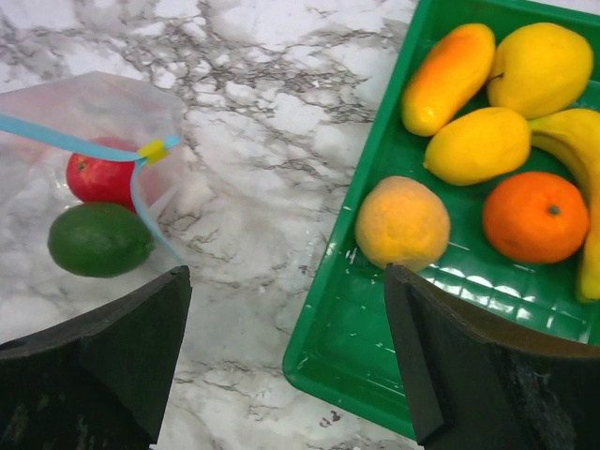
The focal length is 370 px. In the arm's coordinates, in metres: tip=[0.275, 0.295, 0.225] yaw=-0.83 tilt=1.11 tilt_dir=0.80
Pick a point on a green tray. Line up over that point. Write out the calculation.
Green tray: at (340, 358)
Going straight down, the gripper lands at: (321, 294)
Gap right in the image ~ 0.011 m
Gap up in the image ~ -0.055 m
Image right, in the arm's axes = (cos(yaw), sin(yaw)) = (cos(-0.83), sin(-0.83)) = (0.675, -0.738)
Image up, in the arm's axes = (-sin(yaw), cos(yaw)) = (0.738, 0.675)
Move = gap right * image right + gap up * image up = 0.011 * (0.675, -0.738) + (-0.055) * (0.738, 0.675) = (-0.033, -0.045) m
New position = tip + move = (0.275, 0.295) + (-0.033, -0.045) = (0.242, 0.250) m
Distance to move = sqrt((-0.033)**2 + (-0.045)**2) = 0.056 m
Lined up before moving (within 0.02 m)? 0.056 >= 0.02, so no
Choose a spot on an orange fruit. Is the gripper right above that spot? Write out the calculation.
Orange fruit: at (536, 217)
Going straight down, the gripper lands at: (321, 294)
Gap right in the image ~ 0.164 m
Gap up in the image ~ 0.052 m
Image right, in the arm's axes = (cos(yaw), sin(yaw)) = (cos(-0.83), sin(-0.83)) = (0.675, -0.738)
Image up, in the arm's axes = (-sin(yaw), cos(yaw)) = (0.738, 0.675)
Move = gap right * image right + gap up * image up = 0.164 * (0.675, -0.738) + 0.052 * (0.738, 0.675) = (0.149, -0.086) m
New position = tip + move = (0.275, 0.295) + (0.149, -0.086) = (0.424, 0.209) m
Distance to move = sqrt(0.149**2 + (-0.086)**2) = 0.172 m
Lined up (within 0.02 m)? 0.172 >= 0.02, so no
